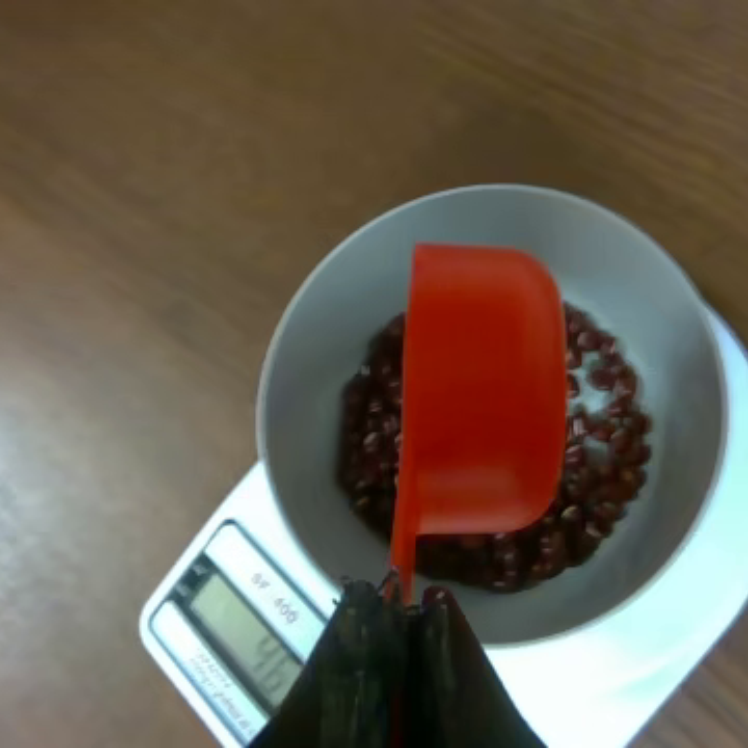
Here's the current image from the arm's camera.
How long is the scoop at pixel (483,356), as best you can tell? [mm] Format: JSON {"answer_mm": 58}
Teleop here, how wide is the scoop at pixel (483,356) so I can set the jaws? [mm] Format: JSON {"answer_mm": 31}
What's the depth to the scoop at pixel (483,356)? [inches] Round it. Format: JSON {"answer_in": 5}
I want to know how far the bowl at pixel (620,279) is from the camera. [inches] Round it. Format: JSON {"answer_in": 7}
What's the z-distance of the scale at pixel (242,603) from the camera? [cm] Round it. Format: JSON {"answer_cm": 24}
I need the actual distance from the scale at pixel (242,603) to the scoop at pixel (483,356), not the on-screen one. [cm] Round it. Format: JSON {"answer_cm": 16}
